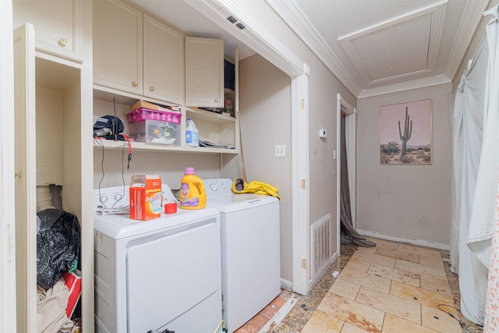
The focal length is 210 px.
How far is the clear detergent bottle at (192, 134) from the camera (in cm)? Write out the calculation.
Endpoints: (192, 119), (192, 146)
Physical size ~ 23.8 cm
Apparent size = 146 - 119 = 27 px
Distance = focal length * physical size / apparent size = 210 * 23.8 / 27 = 185.1 cm
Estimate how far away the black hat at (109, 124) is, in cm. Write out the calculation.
Endpoints: (93, 123), (124, 126)
Physical size ~ 20.8 cm
Apparent size = sqrt((124 - 93)**2 + (126 - 123)**2) = 31 px
Distance = focal length * physical size / apparent size = 210 * 20.8 / 31 = 140.9 cm
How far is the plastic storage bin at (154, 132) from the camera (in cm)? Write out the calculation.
Endpoints: (129, 130), (180, 134)
Physical size ~ 39.6 cm
Apparent size = sqrt((180 - 129)**2 + (134 - 130)**2) = 51 px
Distance = focal length * physical size / apparent size = 210 * 39.6 / 51 = 163.1 cm
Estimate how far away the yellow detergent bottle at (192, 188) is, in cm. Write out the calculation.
Endpoints: (192, 167), (192, 209)
Physical size ~ 28.1 cm
Apparent size = 209 - 167 = 42 px
Distance = focal length * physical size / apparent size = 210 * 28.1 / 42 = 140.5 cm
